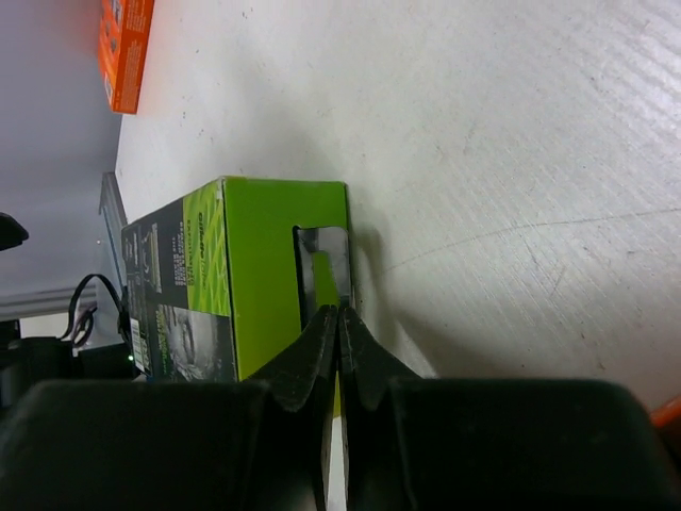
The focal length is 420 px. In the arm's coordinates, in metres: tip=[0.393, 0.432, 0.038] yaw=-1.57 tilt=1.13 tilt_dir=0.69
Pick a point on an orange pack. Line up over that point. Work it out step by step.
Orange pack: at (126, 18)
Where the gripper would land: (379, 299)
Error right in the picture ~ -0.306 m
Error up in the picture ~ 0.206 m
Picture right, in the arm's axes = (cos(yaw), sin(yaw)) = (cos(-1.57), sin(-1.57)) = (0.001, -1.000)
Picture up, in the arm's axes = (-sin(yaw), cos(yaw)) = (1.000, 0.001)
Move = error right * picture right + error up * picture up = -0.306 * (0.001, -1.000) + 0.206 * (1.000, 0.001) = (0.206, 0.306) m
New position = tip + move = (0.393, 0.432) + (0.206, 0.306) = (0.599, 0.738) m
Distance to move = sqrt(0.206**2 + 0.306**2) = 0.369 m
Lined up to begin with (within 0.02 m)? 0.369 >= 0.02, so no
